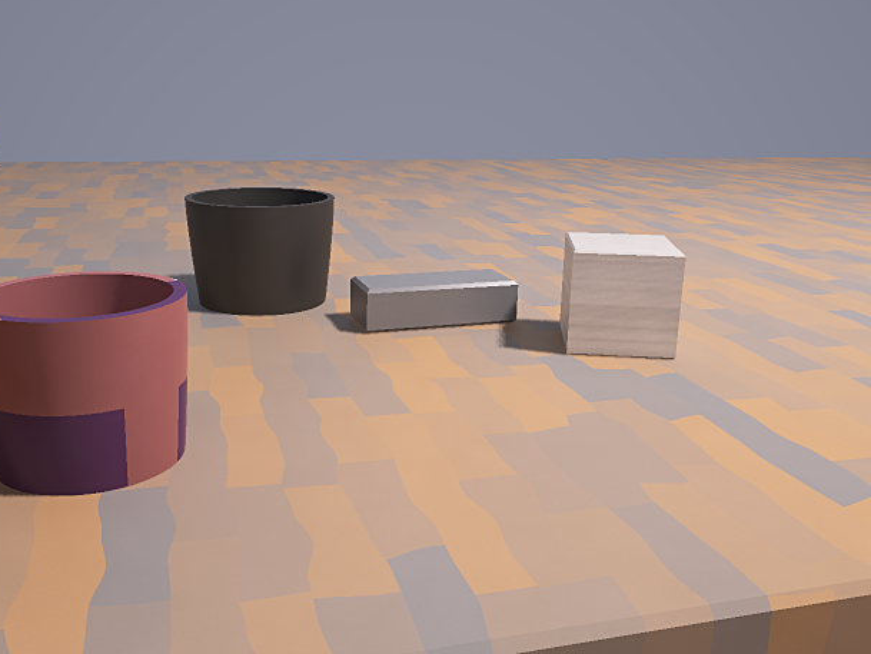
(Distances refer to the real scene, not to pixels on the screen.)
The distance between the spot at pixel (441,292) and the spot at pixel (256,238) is 7.2 cm.
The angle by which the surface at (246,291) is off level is 84 deg.
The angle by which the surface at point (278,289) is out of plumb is 6 deg.
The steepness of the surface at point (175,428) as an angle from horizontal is 85 deg.
